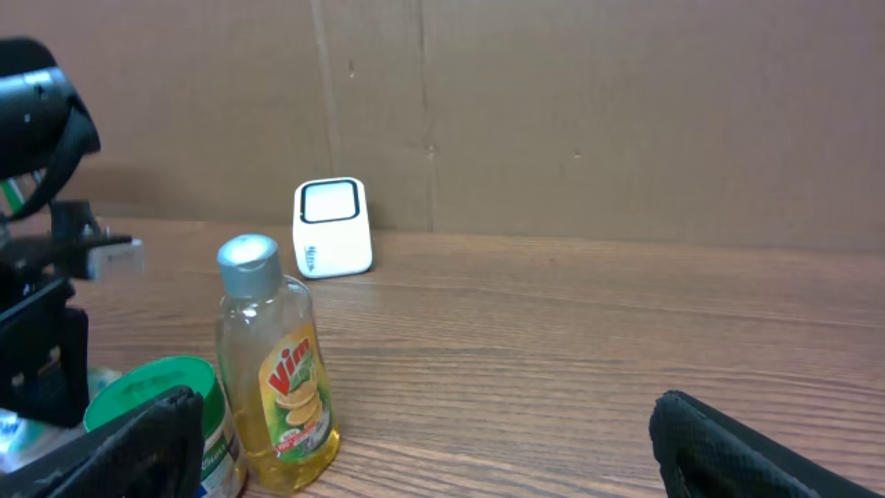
<question>Would a move to the left bring the gripper in line with the label at (x=296, y=400)?
A) No
B) Yes</question>
<answer>B</answer>
<question>Q: lateral offset of the yellow bottle from the end effector's fingertips.
A) 9.3 cm to the left
B) 9.3 cm to the right</question>
<answer>A</answer>
